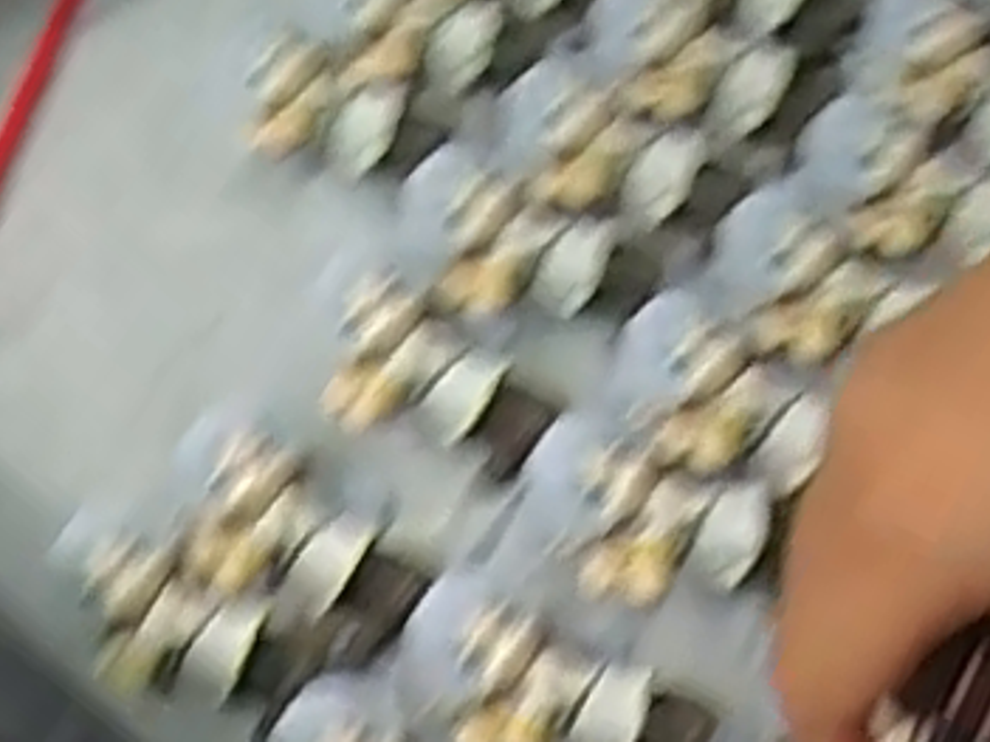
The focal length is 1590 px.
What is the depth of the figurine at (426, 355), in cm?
36.5
